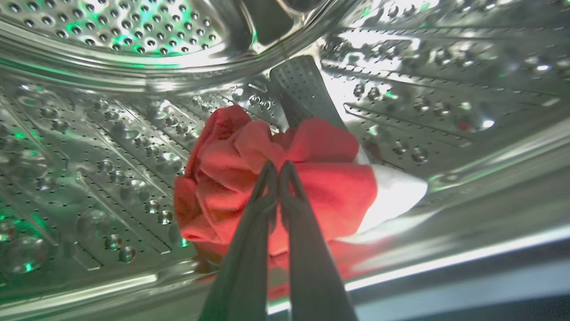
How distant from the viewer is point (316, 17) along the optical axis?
280mm

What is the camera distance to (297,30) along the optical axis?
296 mm

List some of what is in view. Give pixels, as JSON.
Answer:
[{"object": "drum", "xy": [111, 147]}, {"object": "red garment", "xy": [329, 187]}]
